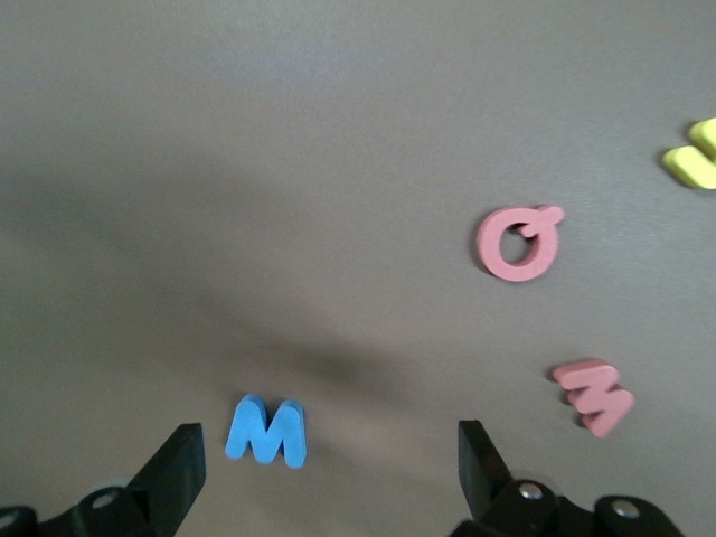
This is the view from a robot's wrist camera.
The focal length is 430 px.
EE-frame delta to the blue foam letter (cm):
2 to the left, 2 down, 4 forward
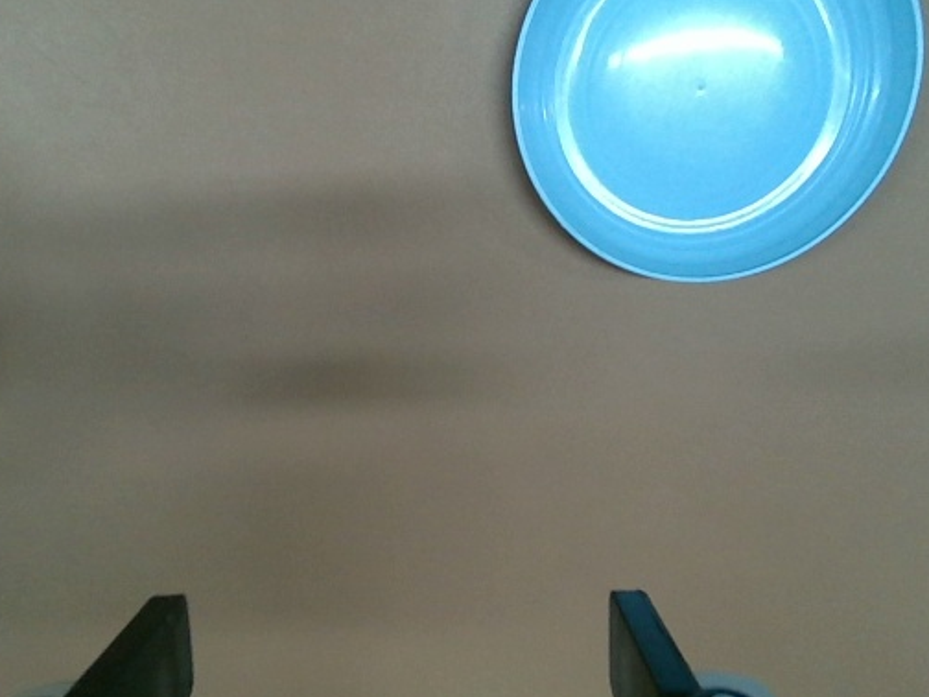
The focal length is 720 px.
EE-frame delta to the blue plate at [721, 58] (cm):
15 to the right, 18 up, 22 forward
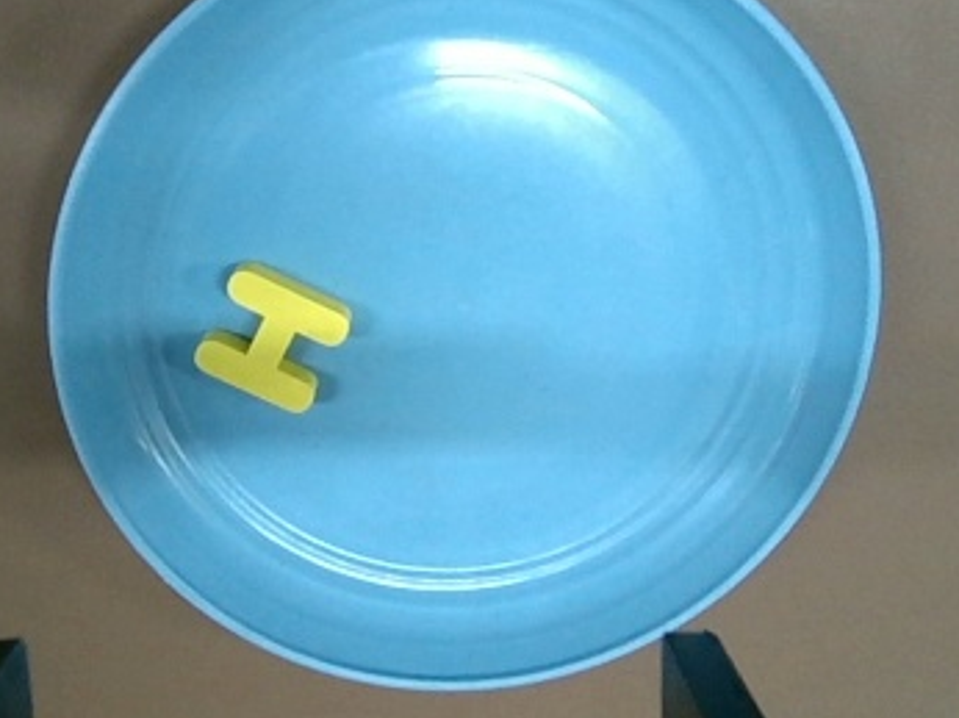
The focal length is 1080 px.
EE-frame delta to the blue plate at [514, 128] (cm):
3 to the right, 8 up, 11 forward
